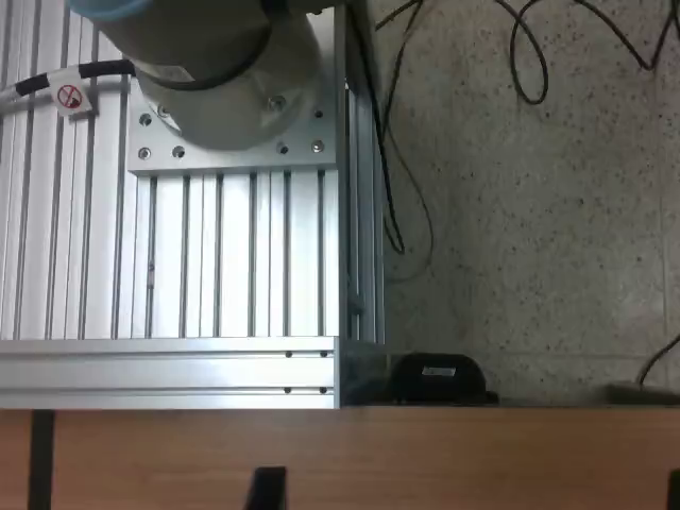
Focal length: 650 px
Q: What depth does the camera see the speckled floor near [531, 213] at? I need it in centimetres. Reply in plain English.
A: I'd say 129.0 cm.
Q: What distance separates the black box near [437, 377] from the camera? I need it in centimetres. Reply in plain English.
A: 87.2 cm or so.
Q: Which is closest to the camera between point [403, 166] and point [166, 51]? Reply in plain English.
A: Point [166, 51].
